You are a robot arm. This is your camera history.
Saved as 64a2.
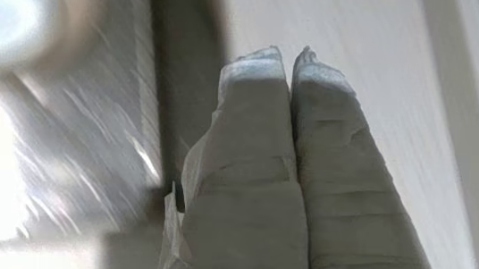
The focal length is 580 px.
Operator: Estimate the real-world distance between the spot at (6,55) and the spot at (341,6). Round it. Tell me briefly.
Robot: Roughly 32 cm in a straight line.
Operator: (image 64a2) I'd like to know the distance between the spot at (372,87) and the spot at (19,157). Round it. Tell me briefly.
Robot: About 32 cm, straight-line.
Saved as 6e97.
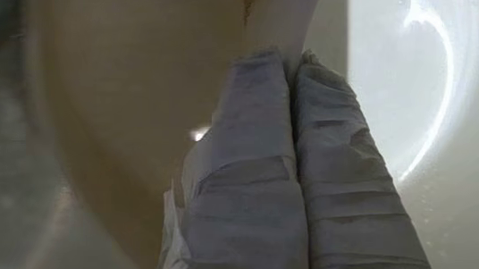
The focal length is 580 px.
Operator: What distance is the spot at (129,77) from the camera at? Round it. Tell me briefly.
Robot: That's 18 cm.
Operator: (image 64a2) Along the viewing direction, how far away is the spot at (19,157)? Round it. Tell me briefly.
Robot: The camera is 53 cm from the spot at (19,157).
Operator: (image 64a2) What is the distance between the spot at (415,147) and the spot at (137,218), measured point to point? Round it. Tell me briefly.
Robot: Roughly 26 cm in a straight line.
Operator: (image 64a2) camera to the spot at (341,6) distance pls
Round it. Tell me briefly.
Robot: Depth: 43 cm.
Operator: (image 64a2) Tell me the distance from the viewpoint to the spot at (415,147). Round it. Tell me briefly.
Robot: 40 cm or so.
